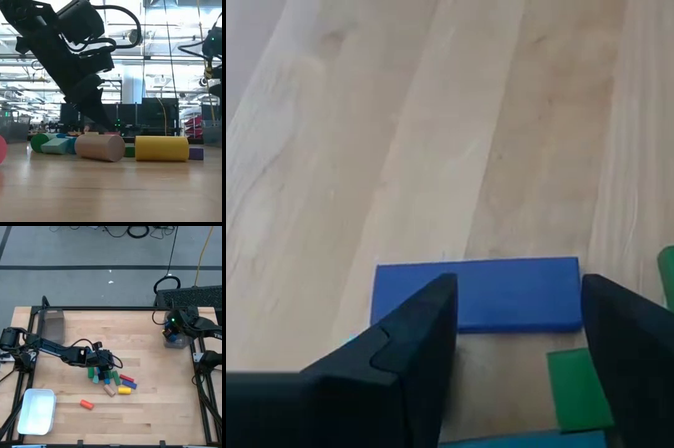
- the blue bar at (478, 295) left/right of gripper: Left
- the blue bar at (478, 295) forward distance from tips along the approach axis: 0.029 m
